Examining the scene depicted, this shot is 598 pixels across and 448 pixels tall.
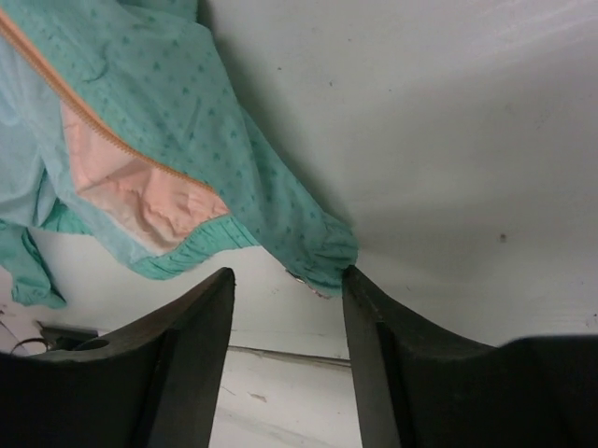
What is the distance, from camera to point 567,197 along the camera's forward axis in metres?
0.109

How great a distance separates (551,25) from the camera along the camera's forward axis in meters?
0.090

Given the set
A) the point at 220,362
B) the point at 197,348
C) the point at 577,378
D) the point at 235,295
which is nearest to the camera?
the point at 577,378

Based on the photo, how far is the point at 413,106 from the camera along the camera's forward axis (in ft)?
0.379

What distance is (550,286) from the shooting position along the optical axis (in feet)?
0.415

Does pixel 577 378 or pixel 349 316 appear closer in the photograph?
pixel 577 378

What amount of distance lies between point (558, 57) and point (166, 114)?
100 mm

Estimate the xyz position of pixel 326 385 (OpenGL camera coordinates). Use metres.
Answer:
(0.016, -0.099, -0.228)

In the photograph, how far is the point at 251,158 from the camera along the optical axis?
108 mm

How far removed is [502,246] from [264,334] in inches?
5.98

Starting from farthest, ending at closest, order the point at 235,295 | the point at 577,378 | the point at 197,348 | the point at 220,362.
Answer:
1. the point at 235,295
2. the point at 220,362
3. the point at 197,348
4. the point at 577,378

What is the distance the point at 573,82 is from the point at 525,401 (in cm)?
9.5

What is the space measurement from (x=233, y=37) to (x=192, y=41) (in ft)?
0.136

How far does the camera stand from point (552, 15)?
0.292 feet

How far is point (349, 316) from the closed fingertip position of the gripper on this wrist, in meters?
0.036

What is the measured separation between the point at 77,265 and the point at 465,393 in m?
0.340

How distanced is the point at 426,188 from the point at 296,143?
2.02 inches

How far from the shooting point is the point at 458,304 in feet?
0.489

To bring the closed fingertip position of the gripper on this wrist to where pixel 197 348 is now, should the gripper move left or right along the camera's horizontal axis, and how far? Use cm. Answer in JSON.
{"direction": "left", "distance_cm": 2.1}

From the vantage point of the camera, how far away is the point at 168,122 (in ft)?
0.307

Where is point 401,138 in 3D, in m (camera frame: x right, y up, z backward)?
(0.033, 0.029, -0.123)

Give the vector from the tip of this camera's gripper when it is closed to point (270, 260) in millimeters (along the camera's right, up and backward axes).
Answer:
(-10, 2, -38)

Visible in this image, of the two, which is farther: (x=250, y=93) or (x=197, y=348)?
(x=250, y=93)

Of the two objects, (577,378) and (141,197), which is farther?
(141,197)

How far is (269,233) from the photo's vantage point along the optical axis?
120 mm

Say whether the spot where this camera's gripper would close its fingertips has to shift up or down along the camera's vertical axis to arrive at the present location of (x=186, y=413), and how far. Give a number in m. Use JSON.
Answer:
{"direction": "down", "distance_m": 0.024}

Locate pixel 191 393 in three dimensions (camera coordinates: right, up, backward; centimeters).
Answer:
(-2.7, -4.1, -8.9)
